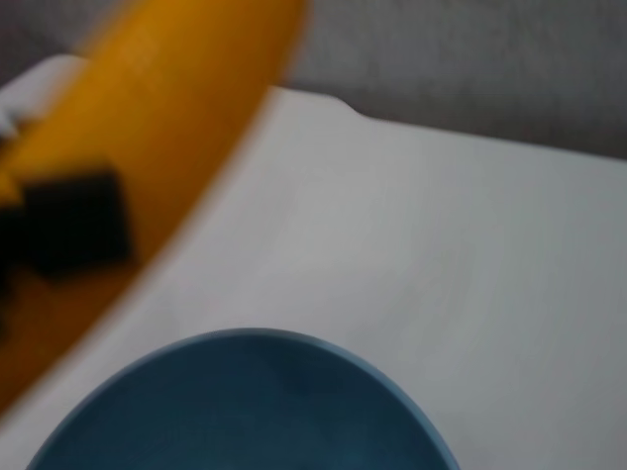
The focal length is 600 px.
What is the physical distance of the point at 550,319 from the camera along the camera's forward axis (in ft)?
1.198

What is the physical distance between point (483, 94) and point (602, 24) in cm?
11.0

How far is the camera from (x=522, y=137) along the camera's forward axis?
53.7 centimetres

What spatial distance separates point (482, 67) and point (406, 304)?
237 millimetres

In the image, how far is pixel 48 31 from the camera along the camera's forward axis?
0.727 m

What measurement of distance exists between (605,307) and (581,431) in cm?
9.0

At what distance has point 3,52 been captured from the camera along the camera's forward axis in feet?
2.608

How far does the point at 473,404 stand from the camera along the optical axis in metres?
0.330

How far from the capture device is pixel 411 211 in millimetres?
456

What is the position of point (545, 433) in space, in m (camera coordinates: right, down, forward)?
(0.120, 0.103, 0.312)

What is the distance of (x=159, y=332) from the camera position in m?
0.401

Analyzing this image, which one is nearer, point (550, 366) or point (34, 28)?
point (550, 366)

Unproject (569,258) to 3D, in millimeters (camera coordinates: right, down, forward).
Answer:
(170, 16, 400)

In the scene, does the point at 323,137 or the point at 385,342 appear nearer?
the point at 385,342

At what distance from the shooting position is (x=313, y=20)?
0.557 m

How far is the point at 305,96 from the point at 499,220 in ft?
0.828

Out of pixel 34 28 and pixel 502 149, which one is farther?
pixel 34 28

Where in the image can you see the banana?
(147,127)
